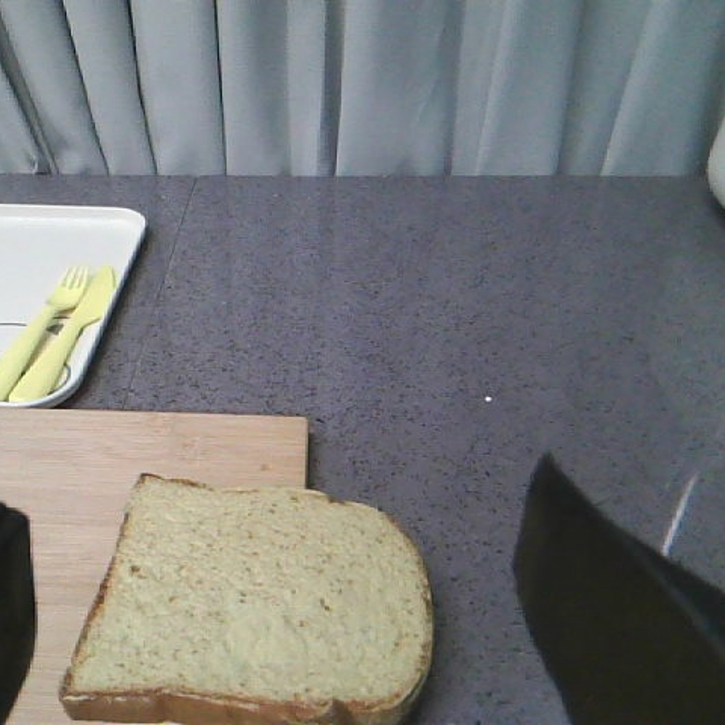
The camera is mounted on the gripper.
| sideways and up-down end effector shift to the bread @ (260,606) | left 0.002 meters; down 0.142 meters |
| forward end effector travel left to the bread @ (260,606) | 0.158 meters |
